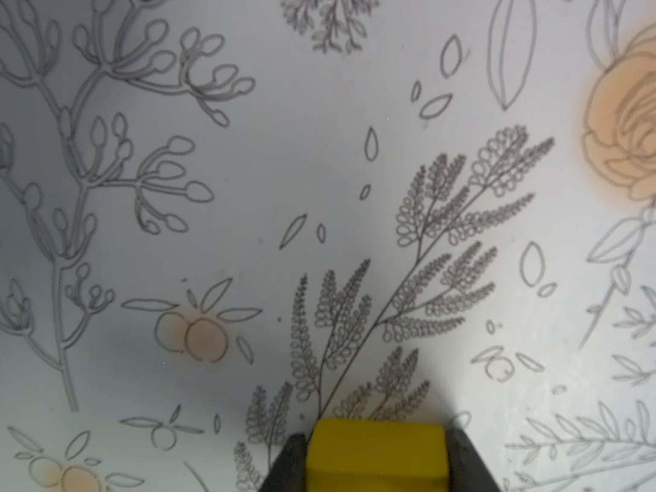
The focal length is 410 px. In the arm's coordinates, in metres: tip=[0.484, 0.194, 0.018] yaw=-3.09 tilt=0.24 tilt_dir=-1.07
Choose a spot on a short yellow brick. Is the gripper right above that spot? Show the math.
Short yellow brick: pixel (375, 465)
Going straight down, the gripper lands at: (374, 455)
Gap right in the image ≈ 0.001 m
Gap up in the image ≈ 0.008 m (measured in the arm's xy plane; from this camera angle, the point appears below the landing spot)
Image right, in the arm's axes = (cos(yaw), sin(yaw)) = (cos(-3.09), sin(-3.09)) = (-0.999, -0.052)
Image up, in the arm's axes = (-sin(yaw), cos(yaw)) = (0.052, -0.999)
Move = gap right × image right + gap up × image up = 0.001 × (-0.999, -0.052) + 0.008 × (0.052, -0.999) = (-0.001, -0.008) m
New position = tip + move = (0.484, 0.194) + (-0.001, -0.008) = (0.483, 0.186) m
Length of the move = √((-0.001)² + (-0.008)²) = 0.008 m
Lined up (within 0.02 m)? 0.008 < 0.02, so yes
